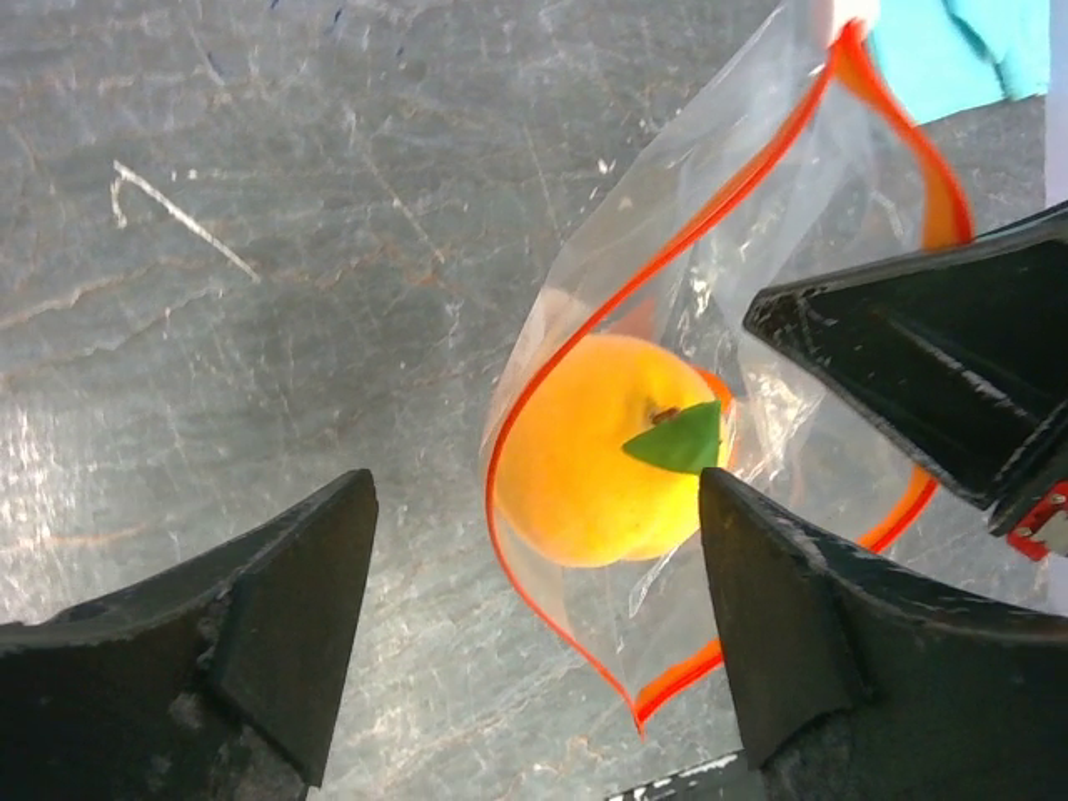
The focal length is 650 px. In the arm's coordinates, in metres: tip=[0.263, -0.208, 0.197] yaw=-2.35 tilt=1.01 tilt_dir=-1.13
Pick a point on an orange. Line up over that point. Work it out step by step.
Orange: pixel (588, 504)
Spot straight below the gripper: (350, 455)
Gap right in the image ≈ 0.033 m
Gap up in the image ≈ -0.009 m
Image right, in the arm's axes = (cos(yaw), sin(yaw)) = (cos(-2.35), sin(-2.35)) = (-0.703, -0.711)
Image up, in the arm's axes = (-sin(yaw), cos(yaw)) = (0.711, -0.703)
Move = gap right × image right + gap up × image up = 0.033 × (-0.703, -0.711) + (-0.009) × (0.711, -0.703) = (-0.030, -0.017) m
Goal = tip + move = (0.263, -0.208) + (-0.030, -0.017) = (0.233, -0.225) m
Length of the move = √((-0.030)² + (-0.017)²) = 0.034 m
Lined up before the move (within 0.02 m)? 0.034 ≥ 0.02, so no
